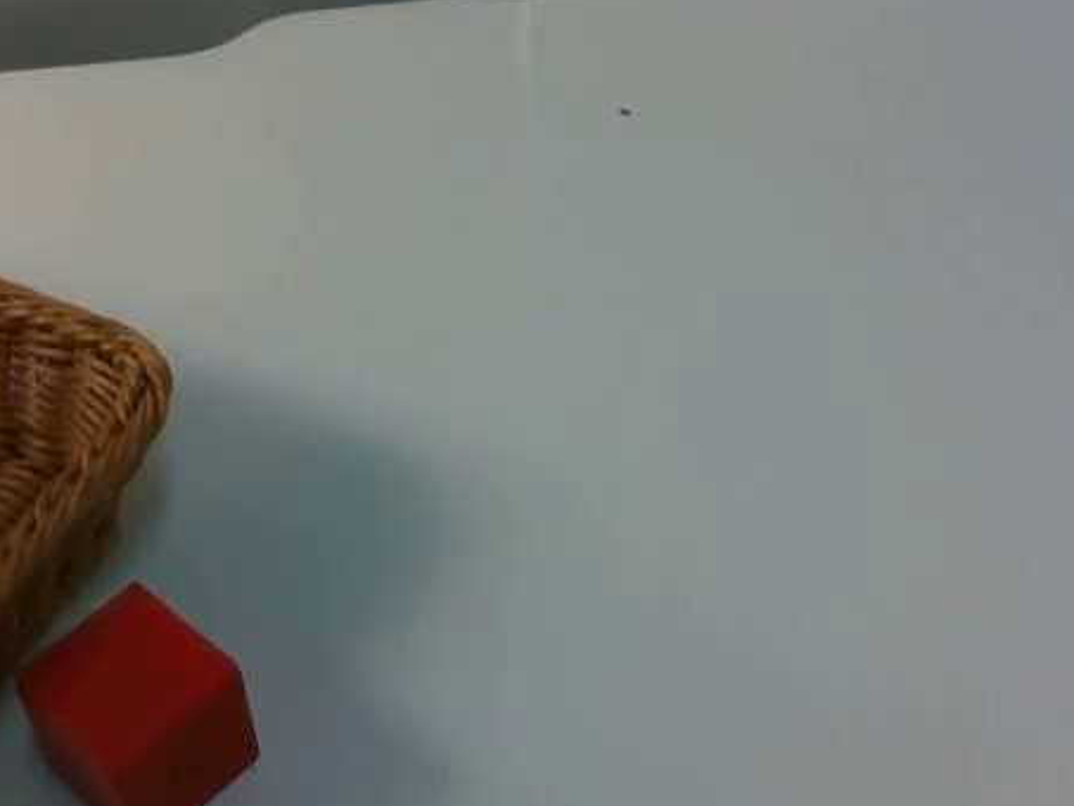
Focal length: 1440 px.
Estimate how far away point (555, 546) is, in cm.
50.5
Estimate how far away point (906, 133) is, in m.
0.639
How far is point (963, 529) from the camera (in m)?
0.494
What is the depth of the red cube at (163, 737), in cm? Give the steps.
True span ≈ 6.7 cm
Edge pixels: (69, 633), (215, 795)
Apparent span = √((215 − 69)² + (795 − 633)²) = 218 px
Depth = focal length × true span ÷ apparent span = 1440 × 6.7 ÷ 218 = 44.3 cm
